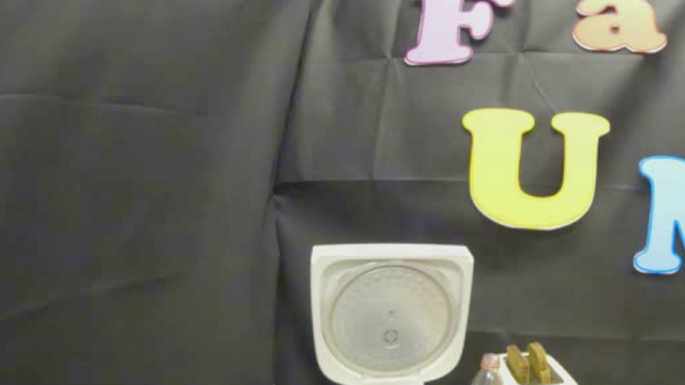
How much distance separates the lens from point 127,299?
0.798 meters

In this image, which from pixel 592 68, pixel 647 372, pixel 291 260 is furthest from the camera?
pixel 291 260

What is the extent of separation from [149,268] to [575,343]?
1006mm

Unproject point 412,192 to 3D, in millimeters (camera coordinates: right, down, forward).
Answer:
(178, 0, 1084)

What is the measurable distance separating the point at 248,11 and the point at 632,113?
108.6 centimetres

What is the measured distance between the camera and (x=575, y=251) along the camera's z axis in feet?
2.870

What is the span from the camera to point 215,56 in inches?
41.41

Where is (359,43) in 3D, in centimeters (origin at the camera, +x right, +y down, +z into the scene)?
(1.5, -53.1, 127.1)

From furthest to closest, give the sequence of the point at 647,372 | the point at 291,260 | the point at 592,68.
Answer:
the point at 291,260 > the point at 592,68 > the point at 647,372

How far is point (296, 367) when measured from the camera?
113.1 cm

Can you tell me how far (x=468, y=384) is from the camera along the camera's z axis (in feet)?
3.004

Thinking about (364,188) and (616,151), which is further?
(364,188)

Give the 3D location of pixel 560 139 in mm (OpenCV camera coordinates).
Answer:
(511, -169, 938)

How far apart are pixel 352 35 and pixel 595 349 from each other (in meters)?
1.248

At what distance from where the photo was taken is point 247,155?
1156mm

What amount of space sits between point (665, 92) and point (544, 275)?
0.625m

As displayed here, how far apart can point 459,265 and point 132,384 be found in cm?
72.9

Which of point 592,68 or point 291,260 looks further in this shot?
point 291,260

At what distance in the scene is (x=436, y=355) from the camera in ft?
2.088

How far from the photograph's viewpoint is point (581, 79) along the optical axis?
93.7 centimetres

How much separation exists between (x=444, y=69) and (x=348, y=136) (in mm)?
333

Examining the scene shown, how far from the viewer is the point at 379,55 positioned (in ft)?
4.026

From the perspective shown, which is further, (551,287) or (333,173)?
(333,173)
